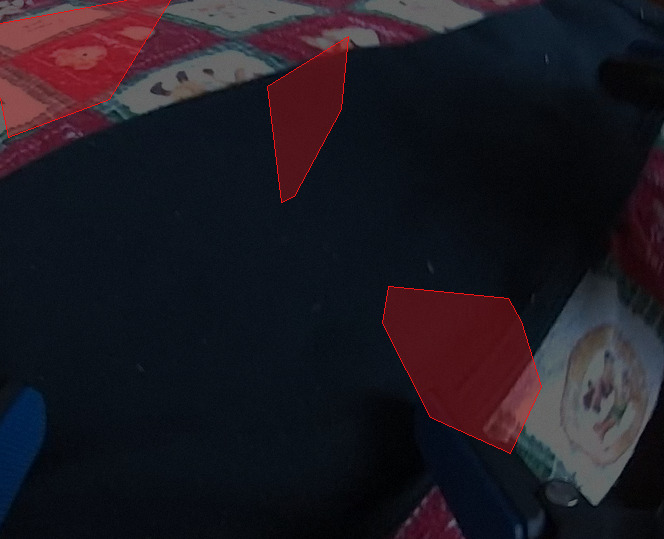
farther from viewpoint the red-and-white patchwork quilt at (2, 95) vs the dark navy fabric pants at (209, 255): The red-and-white patchwork quilt.
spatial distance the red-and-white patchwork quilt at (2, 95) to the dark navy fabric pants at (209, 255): 16.9 cm.
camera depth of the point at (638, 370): 15.9 cm.
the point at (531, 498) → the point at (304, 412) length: 6.1 cm.
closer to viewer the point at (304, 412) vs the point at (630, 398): The point at (304, 412).
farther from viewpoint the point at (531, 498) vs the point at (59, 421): The point at (59, 421).
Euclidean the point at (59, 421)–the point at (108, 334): 2.7 cm.
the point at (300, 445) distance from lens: 11.2 cm.
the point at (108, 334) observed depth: 11.5 cm.
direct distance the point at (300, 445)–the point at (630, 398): 12.7 cm.
